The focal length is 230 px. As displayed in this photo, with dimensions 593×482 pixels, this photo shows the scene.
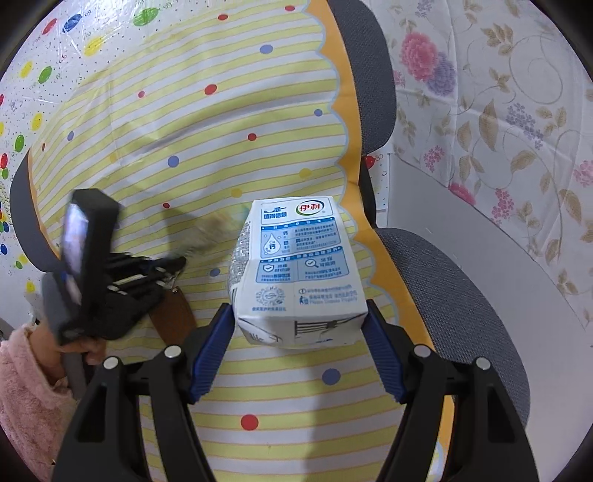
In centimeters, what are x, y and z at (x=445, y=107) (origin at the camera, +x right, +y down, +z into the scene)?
(28.1, -26.9, 29.7)

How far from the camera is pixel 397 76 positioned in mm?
365

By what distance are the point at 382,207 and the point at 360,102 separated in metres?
0.47

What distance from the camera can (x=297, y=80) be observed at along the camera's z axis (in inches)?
7.78

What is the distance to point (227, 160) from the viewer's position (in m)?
0.25

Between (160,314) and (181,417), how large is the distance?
223 millimetres

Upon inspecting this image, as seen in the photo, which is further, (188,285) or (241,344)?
(188,285)

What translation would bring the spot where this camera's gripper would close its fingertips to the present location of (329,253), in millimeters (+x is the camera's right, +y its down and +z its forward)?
(18, -35, 3)

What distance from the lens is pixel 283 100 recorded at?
21.0 centimetres

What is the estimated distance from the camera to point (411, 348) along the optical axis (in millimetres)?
75

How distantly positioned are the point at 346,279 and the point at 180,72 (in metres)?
0.28

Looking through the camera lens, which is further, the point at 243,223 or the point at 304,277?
the point at 243,223

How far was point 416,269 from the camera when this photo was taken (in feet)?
0.71

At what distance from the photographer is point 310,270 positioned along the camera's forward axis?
12.4cm

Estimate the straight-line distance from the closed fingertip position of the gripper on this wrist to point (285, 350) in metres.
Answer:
0.08

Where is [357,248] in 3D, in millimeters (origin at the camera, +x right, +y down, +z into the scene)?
(73, -2, 264)

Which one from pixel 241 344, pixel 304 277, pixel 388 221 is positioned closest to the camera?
pixel 304 277

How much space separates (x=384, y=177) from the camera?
1.914 ft

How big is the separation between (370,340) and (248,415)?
0.425ft

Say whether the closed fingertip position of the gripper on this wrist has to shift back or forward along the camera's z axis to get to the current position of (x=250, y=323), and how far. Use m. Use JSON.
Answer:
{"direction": "back", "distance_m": 0.023}

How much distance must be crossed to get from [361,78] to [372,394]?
0.31 m

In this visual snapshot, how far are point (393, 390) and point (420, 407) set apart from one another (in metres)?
0.02

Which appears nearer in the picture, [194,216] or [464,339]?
[464,339]

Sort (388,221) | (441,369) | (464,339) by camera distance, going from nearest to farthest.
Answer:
(441,369)
(464,339)
(388,221)

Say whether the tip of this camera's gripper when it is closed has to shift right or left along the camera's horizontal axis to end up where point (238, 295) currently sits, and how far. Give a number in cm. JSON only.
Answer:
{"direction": "left", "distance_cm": 3.1}

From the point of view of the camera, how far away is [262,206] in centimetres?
17.0

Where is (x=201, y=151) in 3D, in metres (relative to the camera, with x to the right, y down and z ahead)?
(-0.110, -0.115, 0.233)
